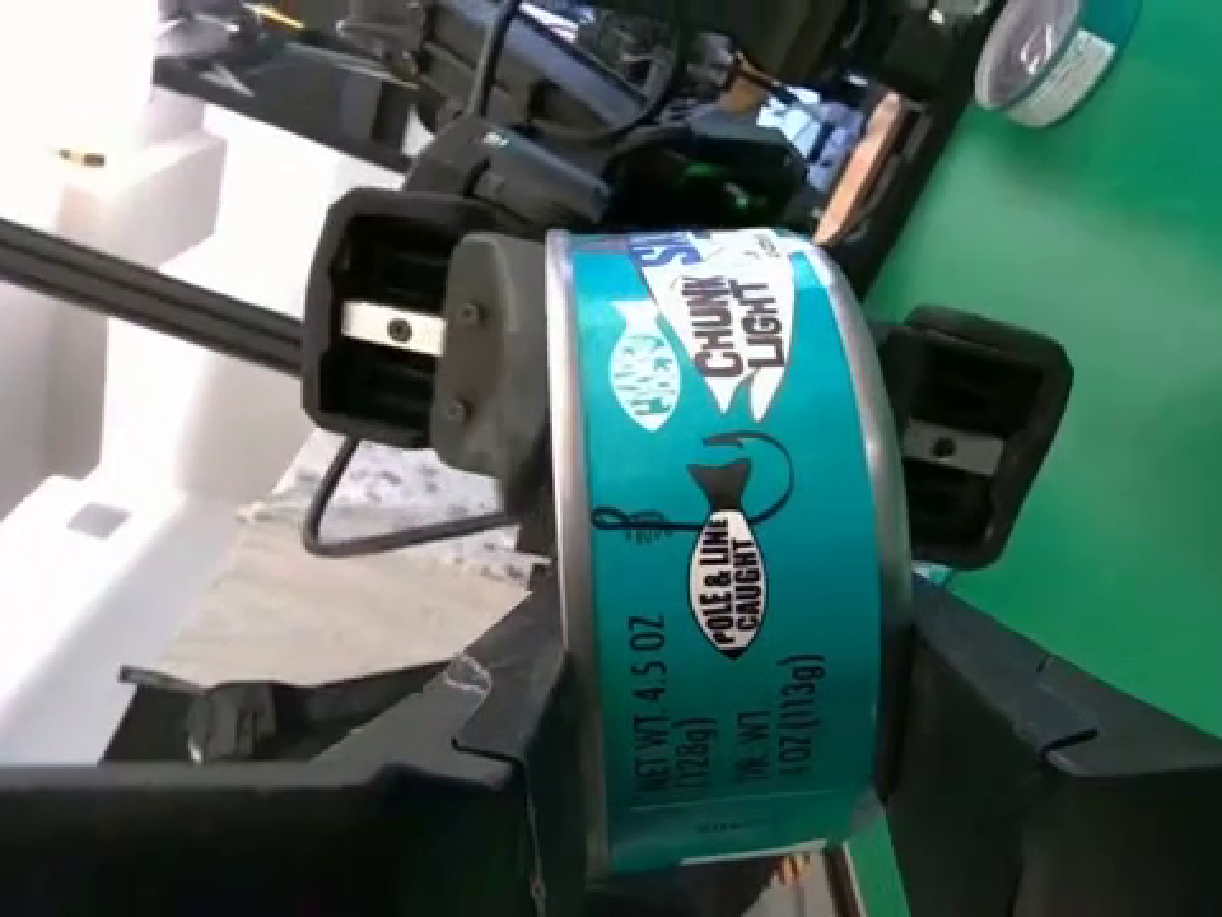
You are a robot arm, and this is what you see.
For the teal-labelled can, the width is 35 mm.
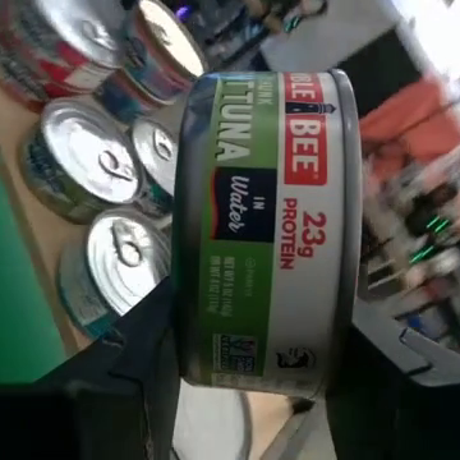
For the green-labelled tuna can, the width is 35 mm.
